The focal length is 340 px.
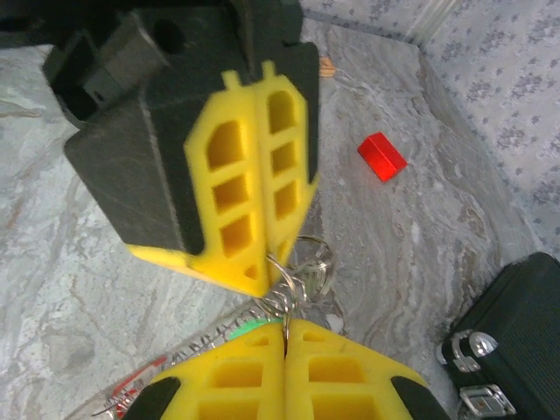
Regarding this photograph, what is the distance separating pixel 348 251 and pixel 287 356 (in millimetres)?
316

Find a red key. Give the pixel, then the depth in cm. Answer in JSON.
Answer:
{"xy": [140, 376], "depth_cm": 24.8}

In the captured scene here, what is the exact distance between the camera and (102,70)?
73 millimetres

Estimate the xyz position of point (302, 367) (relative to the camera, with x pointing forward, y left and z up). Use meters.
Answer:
(0.068, -0.004, -0.031)

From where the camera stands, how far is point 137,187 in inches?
2.86

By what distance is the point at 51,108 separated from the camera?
0.333 metres

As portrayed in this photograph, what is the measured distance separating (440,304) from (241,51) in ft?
1.299

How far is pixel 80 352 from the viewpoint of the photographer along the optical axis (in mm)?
243

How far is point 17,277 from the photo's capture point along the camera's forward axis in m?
0.251

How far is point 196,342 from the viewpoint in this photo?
274 millimetres

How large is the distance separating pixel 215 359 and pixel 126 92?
0.058 m

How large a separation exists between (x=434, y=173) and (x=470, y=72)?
0.298m

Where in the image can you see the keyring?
(306, 267)

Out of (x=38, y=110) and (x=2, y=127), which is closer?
(x=2, y=127)

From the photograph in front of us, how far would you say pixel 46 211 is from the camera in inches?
11.14

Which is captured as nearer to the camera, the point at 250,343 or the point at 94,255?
the point at 250,343

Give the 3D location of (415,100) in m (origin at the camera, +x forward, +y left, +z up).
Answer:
(0.610, -0.240, 0.198)

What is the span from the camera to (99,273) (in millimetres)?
274

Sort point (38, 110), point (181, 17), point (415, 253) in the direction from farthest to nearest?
point (415, 253), point (38, 110), point (181, 17)
